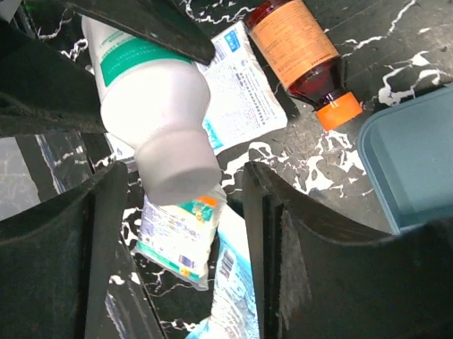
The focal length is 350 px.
the white packet located at (176, 235) lateral side vs the fingertips = Left.
left or right from the fingertips to the orange cap = Right.
the white bottle distance from fingertips = 37 mm.
forward distance from the fingertips along the approach axis to the orange cap = 73 mm.
